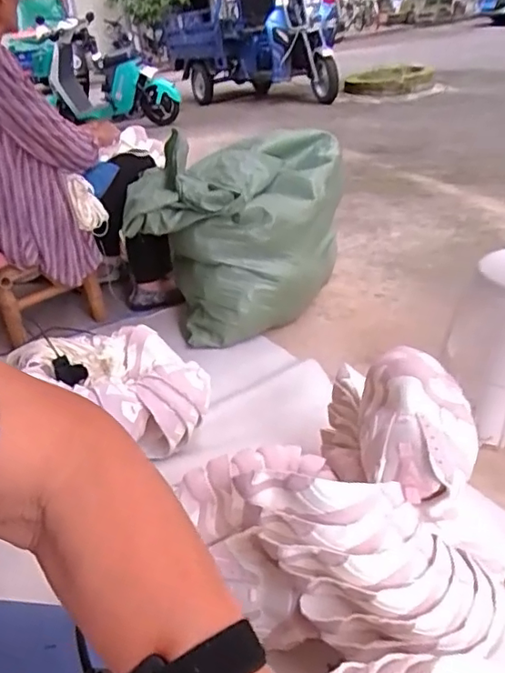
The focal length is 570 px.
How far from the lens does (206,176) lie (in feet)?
4.704

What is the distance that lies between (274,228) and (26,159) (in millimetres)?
632

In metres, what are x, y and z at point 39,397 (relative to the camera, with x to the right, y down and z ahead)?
(-0.103, 0.030, 0.266)

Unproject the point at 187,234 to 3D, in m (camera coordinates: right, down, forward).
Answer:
(-0.163, -0.251, 1.411)

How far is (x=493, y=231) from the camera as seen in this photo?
225.2 centimetres

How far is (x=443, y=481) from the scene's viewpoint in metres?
0.735

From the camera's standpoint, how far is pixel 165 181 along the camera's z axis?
4.885 ft

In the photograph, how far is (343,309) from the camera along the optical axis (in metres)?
1.726

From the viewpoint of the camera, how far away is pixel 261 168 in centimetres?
151.4

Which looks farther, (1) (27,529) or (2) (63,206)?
(2) (63,206)

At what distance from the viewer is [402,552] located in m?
0.651

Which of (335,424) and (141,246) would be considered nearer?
(335,424)

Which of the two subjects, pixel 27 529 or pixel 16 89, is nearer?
pixel 27 529

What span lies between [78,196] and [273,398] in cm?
73.8

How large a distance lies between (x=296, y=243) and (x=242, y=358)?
32.4cm

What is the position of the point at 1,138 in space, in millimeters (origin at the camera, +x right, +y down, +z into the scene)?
(-601, -470, 1336)

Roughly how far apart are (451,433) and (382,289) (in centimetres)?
105.6

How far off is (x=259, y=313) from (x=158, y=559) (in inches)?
48.68

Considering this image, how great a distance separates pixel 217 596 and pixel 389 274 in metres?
1.785

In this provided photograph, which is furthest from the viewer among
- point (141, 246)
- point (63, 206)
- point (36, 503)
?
point (141, 246)

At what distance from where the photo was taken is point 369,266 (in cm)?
200.7

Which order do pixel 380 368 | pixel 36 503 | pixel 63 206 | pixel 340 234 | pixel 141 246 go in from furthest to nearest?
pixel 340 234
pixel 141 246
pixel 63 206
pixel 380 368
pixel 36 503

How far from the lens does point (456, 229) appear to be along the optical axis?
7.550 feet
